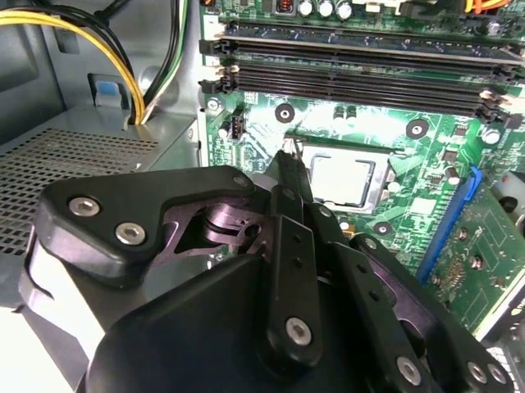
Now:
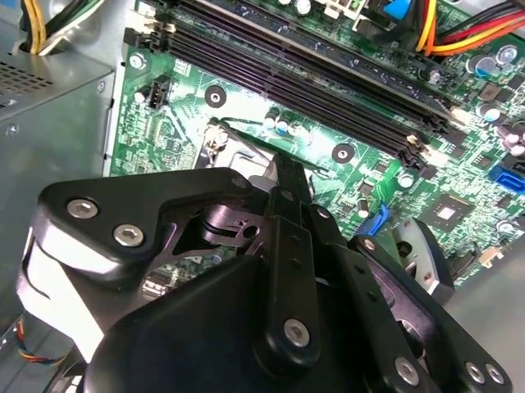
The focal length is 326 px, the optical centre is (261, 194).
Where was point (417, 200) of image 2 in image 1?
[510, 152]
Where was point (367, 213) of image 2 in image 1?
[457, 179]
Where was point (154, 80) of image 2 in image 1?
[231, 115]
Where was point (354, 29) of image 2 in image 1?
[397, 13]
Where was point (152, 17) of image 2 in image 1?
[219, 65]
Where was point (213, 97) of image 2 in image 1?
[283, 114]
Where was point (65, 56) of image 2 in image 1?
[157, 119]
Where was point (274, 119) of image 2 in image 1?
[342, 116]
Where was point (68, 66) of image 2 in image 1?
[160, 125]
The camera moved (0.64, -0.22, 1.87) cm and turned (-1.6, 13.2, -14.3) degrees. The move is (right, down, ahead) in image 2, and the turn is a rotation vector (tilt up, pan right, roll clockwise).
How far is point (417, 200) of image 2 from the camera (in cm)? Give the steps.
Match in image 1: (510, 152)
Lens distortion: small
With the camera's turn undone = (510, 152) rotated by (1.6, -13.2, 14.3) degrees = (411, 195)
Parallax in x = 411 − 417 = -6 px, too small to triangulate
Depth by eye ≈ 18.7 cm
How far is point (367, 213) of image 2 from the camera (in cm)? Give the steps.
Match in image 1: (457, 179)
Lens distortion: small
With the camera's turn undone = (457, 179) rotated by (1.6, -13.2, 14.3) degrees = (365, 207)
Parallax in y = 207 − 213 = -6 px, too small to triangulate
Depth by eye ≈ 18.3 cm
